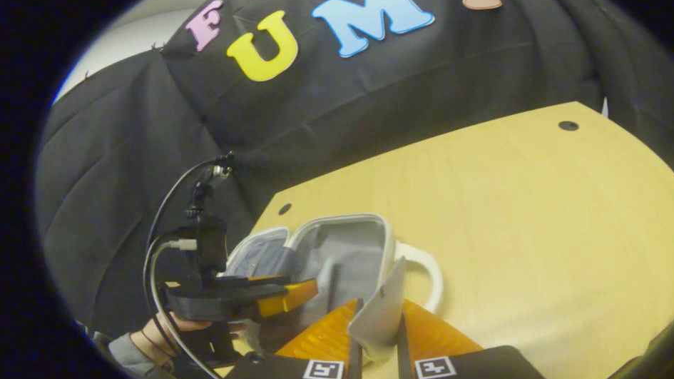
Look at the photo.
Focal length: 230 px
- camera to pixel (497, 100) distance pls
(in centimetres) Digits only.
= 55.1
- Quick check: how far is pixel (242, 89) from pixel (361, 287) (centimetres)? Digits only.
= 96.3
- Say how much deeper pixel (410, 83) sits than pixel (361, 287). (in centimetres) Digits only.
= 31.9
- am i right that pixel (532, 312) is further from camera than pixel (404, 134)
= nope
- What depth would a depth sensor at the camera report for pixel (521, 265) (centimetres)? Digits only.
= 21.2
